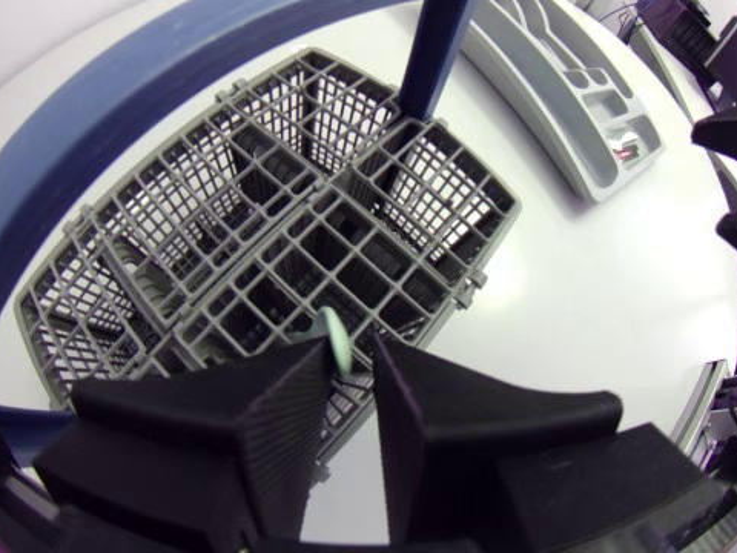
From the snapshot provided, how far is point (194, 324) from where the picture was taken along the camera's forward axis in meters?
0.124

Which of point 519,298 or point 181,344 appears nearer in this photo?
point 181,344

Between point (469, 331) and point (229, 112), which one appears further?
point (469, 331)

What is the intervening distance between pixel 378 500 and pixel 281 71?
0.282m

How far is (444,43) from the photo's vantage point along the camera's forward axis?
0.360 ft

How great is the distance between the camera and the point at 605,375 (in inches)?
10.79

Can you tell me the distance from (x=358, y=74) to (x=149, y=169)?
4.60 inches

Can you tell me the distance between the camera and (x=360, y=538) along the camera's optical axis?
8.07 inches

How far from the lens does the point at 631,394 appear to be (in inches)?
10.80

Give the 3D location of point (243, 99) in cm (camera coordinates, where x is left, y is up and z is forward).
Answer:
(6.3, 8.8, 15.0)

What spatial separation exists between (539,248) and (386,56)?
0.870 ft

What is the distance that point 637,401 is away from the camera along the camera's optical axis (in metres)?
0.273

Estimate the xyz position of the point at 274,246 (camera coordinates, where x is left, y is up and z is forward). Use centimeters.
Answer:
(3.7, 1.2, 13.4)

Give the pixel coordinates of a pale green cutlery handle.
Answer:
(335, 338)

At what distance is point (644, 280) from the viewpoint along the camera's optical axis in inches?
12.46

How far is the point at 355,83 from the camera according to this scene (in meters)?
0.161

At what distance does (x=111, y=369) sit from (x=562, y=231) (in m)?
0.366

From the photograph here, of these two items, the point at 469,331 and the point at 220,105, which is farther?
the point at 469,331
